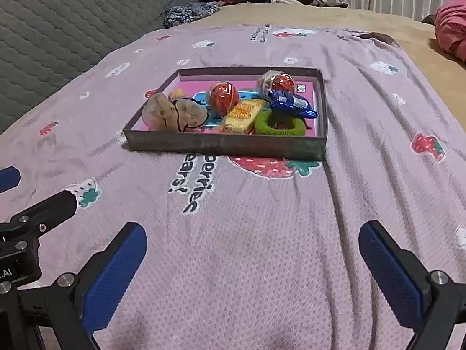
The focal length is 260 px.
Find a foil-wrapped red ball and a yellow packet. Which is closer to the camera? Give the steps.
Foil-wrapped red ball: pixel (278, 83), depth ≈ 41.2 cm
Yellow packet: pixel (242, 116), depth ≈ 36.7 cm
Comparison: 36.7 < 41.2
Closer: yellow packet
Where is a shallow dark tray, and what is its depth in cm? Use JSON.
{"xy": [223, 146], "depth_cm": 34.7}
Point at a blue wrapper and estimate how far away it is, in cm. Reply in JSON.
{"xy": [292, 104], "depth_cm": 36.5}
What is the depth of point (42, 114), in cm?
46.8
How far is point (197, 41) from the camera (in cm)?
77.7
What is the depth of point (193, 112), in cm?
35.4
